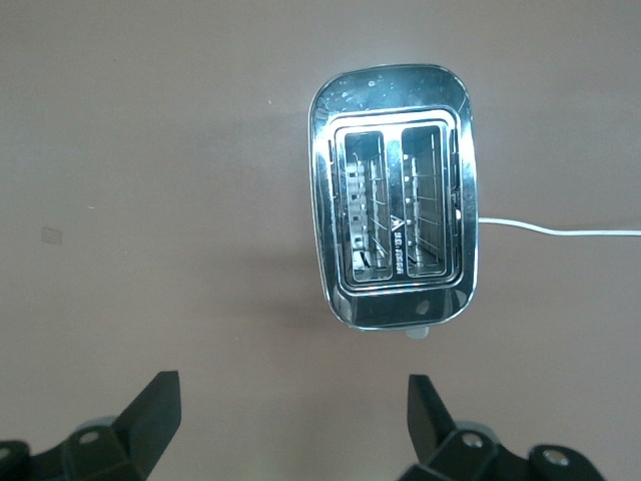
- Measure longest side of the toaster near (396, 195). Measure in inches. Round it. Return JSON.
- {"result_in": 10}
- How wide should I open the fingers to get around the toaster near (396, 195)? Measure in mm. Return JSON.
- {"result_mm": 154}
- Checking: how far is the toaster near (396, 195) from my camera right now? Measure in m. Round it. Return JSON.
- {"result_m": 0.36}
